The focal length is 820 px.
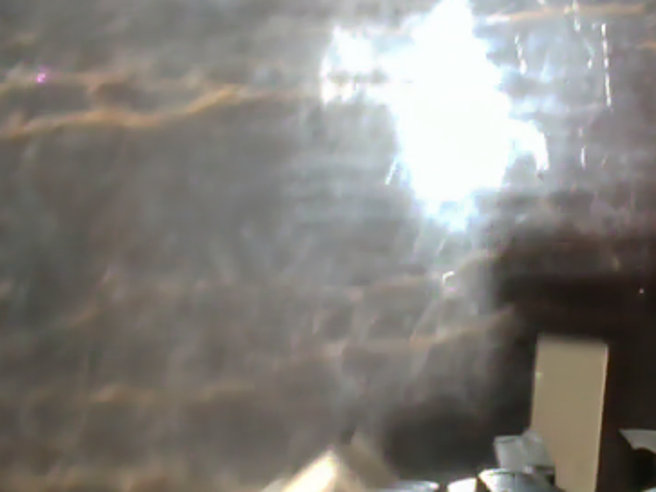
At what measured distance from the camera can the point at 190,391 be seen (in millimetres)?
305

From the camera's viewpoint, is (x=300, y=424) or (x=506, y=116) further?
(x=300, y=424)

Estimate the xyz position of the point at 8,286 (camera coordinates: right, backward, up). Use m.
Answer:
(-0.113, -0.312, -0.015)

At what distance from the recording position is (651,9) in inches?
10.27

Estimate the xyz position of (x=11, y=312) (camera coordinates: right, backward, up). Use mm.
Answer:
(-112, -313, -24)

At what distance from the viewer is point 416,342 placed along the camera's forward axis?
0.944ft

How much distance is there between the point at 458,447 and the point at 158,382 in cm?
11.1

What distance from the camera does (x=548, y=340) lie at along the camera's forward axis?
279mm

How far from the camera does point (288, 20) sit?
28.3cm

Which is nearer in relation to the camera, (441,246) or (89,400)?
(441,246)

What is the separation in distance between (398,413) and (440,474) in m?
0.03

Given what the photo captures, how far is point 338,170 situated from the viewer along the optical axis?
28.6 cm

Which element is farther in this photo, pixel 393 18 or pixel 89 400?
pixel 89 400

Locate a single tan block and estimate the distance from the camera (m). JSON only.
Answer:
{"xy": [571, 413], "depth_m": 0.270}

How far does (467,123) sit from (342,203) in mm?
51

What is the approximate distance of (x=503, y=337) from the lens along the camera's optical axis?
282 mm

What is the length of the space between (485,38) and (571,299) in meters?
0.09

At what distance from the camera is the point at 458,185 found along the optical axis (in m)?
0.28
